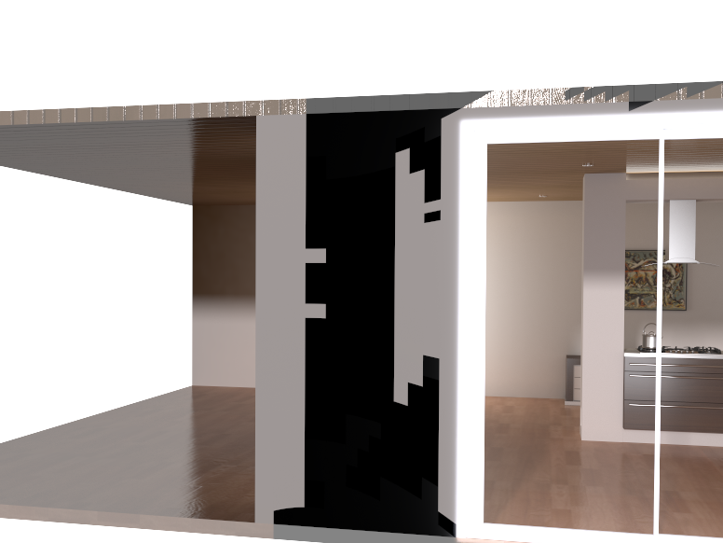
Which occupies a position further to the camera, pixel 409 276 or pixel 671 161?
pixel 671 161

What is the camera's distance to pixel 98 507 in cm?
583

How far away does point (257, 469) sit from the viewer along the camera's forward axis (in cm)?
546

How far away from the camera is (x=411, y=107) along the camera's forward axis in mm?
5261

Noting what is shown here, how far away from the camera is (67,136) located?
6.37 meters

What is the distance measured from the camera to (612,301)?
8290 millimetres

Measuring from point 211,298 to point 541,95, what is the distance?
8150mm

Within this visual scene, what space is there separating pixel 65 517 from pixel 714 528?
442 centimetres

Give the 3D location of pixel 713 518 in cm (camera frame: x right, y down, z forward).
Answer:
(242, 170, 562)

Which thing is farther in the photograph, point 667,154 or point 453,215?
point 667,154

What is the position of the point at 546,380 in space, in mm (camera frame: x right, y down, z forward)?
(2539, 1490, 11286)

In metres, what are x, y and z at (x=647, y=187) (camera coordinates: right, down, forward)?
(2.85, -0.83, 8.23)

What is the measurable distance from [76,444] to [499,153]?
486cm

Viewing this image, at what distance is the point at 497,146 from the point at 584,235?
83.1 inches

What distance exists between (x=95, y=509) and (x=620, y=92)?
14.6 ft

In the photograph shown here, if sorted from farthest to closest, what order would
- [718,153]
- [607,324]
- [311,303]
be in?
[607,324], [718,153], [311,303]

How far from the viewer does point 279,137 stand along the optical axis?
545cm

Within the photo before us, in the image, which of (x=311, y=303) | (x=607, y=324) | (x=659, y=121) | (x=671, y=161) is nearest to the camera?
(x=659, y=121)

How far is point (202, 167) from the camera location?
810 centimetres

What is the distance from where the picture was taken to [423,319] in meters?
5.23

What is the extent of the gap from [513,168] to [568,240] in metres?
3.56

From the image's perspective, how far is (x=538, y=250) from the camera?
11.3 meters

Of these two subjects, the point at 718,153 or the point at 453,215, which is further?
the point at 718,153
